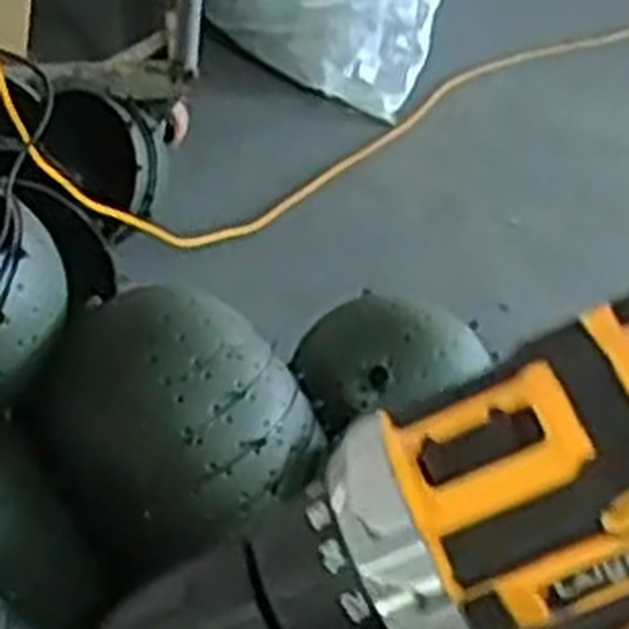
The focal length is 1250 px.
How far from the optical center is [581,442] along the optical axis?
0.895ft

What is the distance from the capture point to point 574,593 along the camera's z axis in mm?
279

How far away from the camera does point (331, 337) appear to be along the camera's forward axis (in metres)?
1.20

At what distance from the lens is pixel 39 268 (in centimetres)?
102.8

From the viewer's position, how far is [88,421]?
3.561 ft

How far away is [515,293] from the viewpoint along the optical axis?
6.095 ft

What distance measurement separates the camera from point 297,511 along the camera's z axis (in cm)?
29.3

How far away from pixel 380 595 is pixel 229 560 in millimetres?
41

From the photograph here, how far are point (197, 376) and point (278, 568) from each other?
29.19 inches

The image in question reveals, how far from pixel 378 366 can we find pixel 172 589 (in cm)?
88.1

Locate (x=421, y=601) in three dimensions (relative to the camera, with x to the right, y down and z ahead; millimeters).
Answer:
(23, 62, 271)

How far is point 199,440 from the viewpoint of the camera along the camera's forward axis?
101.0 cm

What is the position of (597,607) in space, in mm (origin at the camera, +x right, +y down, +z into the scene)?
(62, 65, 283)

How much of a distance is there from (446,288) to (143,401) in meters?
0.91

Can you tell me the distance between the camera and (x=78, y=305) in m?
1.10

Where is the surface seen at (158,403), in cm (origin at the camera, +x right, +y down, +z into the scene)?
(-13.0, 7.4, 103.0)

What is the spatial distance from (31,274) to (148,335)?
0.363 feet
